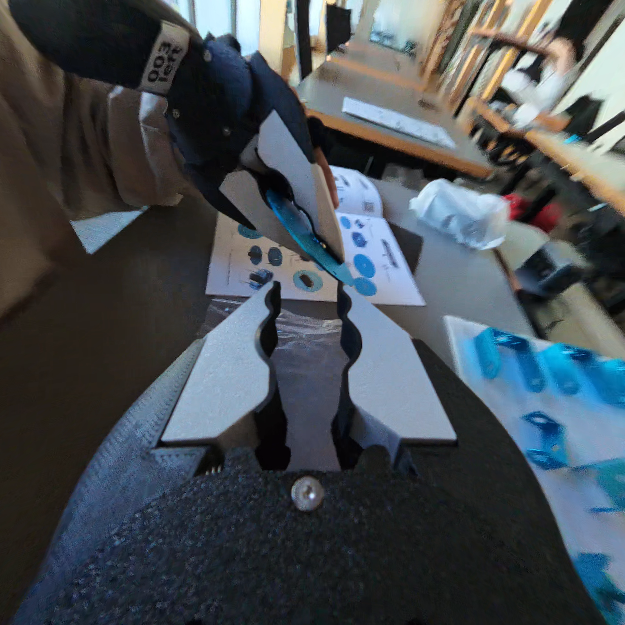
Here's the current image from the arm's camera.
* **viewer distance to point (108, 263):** 29.0 cm
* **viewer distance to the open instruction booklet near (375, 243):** 43.0 cm
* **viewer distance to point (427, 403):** 7.1 cm
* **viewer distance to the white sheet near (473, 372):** 30.5 cm
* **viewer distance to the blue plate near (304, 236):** 17.1 cm
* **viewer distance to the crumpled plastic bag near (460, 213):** 47.8 cm
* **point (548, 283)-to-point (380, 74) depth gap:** 132.0 cm
